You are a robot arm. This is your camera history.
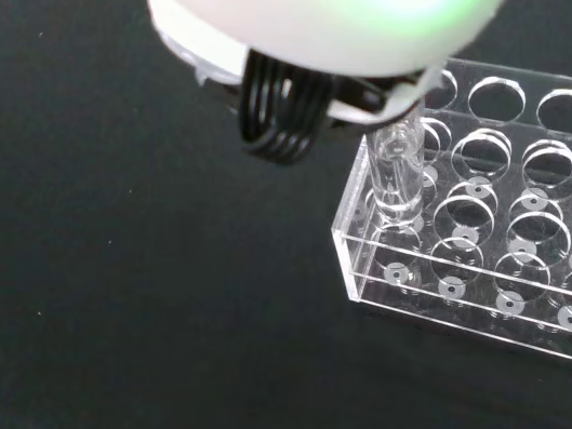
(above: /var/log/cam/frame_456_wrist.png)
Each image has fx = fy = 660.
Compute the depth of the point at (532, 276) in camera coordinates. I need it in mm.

279 millimetres

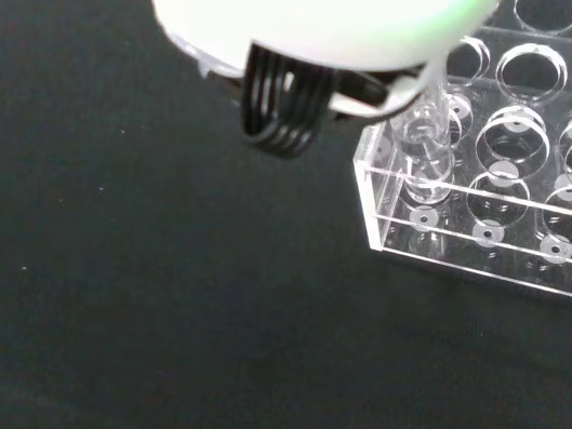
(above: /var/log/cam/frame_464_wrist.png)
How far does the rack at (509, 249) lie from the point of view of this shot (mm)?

249 millimetres

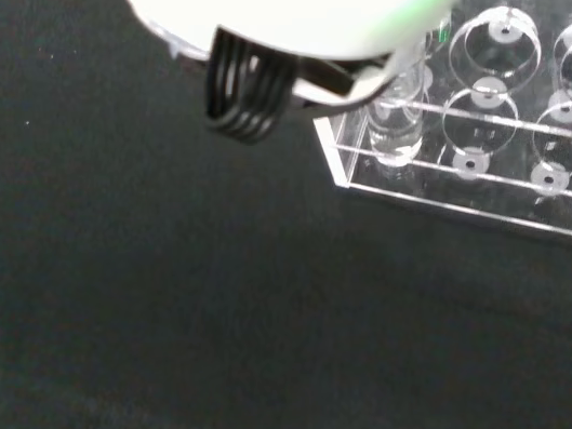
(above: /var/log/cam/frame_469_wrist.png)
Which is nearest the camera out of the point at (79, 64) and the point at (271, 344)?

The point at (271, 344)

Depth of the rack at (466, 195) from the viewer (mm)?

216 millimetres

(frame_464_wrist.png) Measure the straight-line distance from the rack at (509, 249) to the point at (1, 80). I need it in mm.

247 millimetres

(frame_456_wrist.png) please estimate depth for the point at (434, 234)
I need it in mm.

294 millimetres

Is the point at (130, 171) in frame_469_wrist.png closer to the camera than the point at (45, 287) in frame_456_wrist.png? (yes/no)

Yes

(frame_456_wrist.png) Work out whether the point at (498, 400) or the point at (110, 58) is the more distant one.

The point at (110, 58)

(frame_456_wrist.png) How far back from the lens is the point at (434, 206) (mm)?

300 millimetres

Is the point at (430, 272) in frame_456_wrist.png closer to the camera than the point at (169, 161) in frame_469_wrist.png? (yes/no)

No

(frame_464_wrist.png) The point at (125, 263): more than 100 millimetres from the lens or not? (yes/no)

Yes

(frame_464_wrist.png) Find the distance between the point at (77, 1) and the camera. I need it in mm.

336 millimetres

